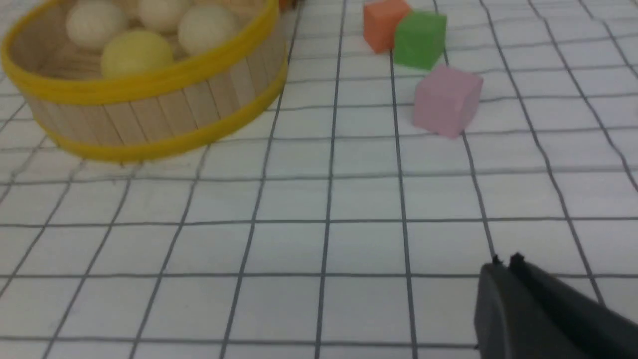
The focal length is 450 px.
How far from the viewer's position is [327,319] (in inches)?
9.25

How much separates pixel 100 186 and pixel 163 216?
0.066 m

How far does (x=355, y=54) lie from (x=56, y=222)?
0.917 ft

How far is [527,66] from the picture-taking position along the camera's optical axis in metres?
0.378

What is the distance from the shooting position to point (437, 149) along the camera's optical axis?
31.8cm

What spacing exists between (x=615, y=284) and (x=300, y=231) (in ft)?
0.561

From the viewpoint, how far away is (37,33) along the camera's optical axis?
0.394 m

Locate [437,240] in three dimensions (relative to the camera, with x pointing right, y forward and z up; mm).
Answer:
(63, 262, -31)

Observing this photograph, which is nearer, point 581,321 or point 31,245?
point 581,321

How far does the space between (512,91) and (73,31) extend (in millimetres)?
371

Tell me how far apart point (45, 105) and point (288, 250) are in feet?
0.673

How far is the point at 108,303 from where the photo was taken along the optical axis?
0.257m

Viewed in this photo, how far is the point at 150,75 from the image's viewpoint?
300 mm

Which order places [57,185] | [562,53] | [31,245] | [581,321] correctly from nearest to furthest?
[581,321]
[31,245]
[57,185]
[562,53]

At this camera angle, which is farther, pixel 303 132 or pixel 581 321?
pixel 303 132

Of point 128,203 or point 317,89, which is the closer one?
point 128,203

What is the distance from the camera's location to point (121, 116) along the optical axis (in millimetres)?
313

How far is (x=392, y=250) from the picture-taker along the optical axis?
10.28 inches

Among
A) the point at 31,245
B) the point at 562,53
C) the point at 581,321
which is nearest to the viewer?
the point at 581,321

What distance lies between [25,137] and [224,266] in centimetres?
24.3

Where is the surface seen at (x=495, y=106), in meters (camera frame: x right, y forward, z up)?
(0.127, 0.345, 0.062)

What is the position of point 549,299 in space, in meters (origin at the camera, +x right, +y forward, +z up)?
(0.044, 0.091, -0.023)

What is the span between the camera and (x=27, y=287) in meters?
0.271
